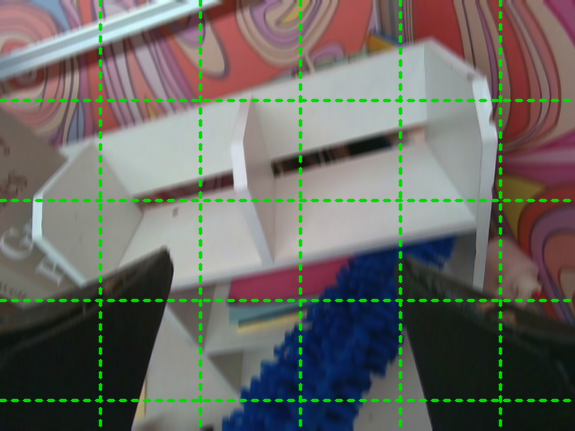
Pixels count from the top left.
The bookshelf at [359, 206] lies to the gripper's right.
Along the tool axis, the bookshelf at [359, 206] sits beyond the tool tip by 16.0cm.
